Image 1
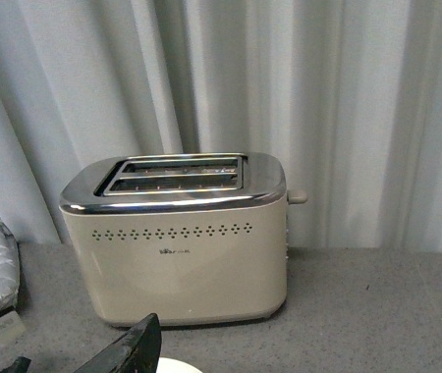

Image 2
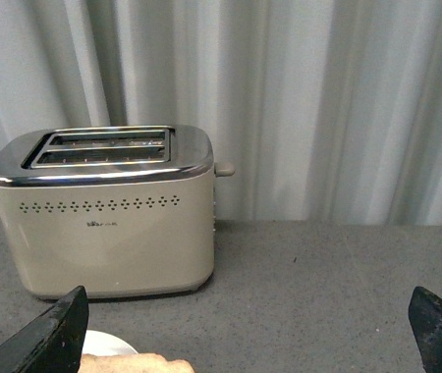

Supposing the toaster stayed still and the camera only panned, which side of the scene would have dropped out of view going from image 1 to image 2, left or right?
left
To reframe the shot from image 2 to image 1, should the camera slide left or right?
left
